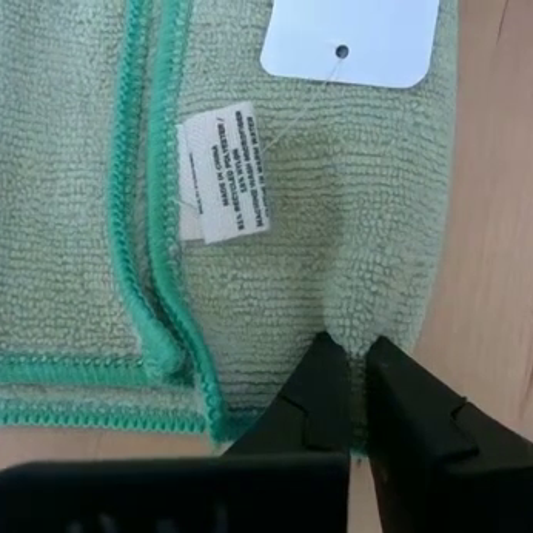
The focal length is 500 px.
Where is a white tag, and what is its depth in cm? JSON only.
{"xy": [382, 28], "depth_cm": 11.0}
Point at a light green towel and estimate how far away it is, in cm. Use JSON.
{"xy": [19, 305], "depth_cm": 10.8}
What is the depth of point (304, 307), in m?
0.106
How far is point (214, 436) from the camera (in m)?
0.102
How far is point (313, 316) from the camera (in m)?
0.105
